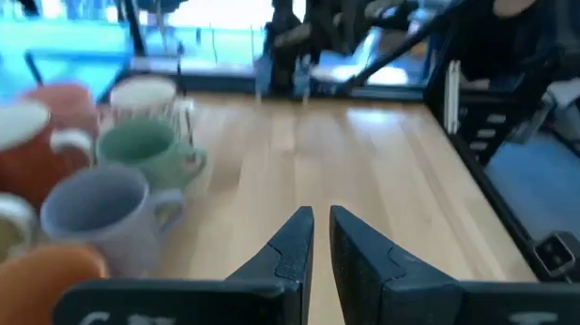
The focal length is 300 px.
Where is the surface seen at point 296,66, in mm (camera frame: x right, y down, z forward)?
(13, -214, 674)

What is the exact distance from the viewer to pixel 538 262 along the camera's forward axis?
424 millimetres

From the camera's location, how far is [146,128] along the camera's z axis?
0.38 m

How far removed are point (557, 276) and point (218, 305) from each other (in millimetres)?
535

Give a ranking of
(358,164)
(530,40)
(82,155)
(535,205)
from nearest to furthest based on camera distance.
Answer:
1. (82,155)
2. (358,164)
3. (530,40)
4. (535,205)

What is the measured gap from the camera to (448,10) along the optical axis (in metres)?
0.61

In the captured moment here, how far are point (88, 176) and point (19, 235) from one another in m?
0.08

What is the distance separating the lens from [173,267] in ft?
1.25

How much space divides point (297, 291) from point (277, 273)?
15mm

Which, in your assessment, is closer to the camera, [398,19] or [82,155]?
[82,155]

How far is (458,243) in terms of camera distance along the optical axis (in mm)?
448

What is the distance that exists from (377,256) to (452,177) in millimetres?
563

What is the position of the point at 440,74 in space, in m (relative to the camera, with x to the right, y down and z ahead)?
(0.347, -0.203, 0.696)

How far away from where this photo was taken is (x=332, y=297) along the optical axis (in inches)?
14.62

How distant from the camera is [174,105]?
405mm

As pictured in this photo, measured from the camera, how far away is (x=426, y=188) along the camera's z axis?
20.80 inches

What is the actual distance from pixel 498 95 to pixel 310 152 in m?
0.56

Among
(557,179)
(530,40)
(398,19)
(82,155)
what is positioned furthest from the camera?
(557,179)

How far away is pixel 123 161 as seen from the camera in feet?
1.20

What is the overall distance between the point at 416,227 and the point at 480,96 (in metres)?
0.49

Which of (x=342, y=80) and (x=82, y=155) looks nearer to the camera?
(x=82, y=155)

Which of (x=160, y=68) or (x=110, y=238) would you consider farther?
(x=160, y=68)

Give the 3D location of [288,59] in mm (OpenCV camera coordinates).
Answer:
(-3, -221, 650)
